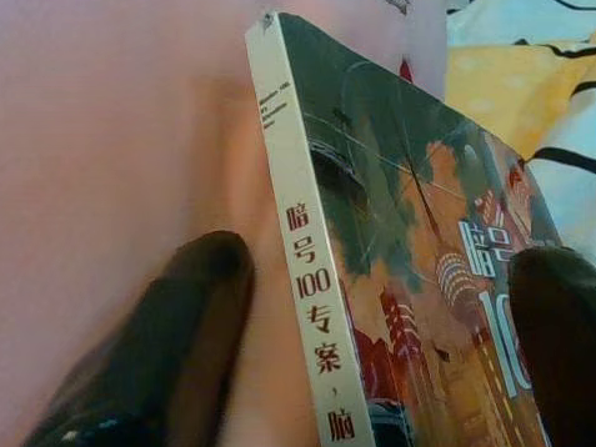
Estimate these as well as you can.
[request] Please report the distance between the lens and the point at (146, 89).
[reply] 104 mm or so.
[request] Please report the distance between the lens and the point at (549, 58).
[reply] 273 mm or so.
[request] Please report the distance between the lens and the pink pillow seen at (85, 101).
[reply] 94 mm or so.
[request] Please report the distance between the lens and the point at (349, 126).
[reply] 105 mm or so.
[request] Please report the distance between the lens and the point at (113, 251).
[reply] 91 mm or so.
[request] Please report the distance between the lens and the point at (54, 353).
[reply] 81 mm or so.
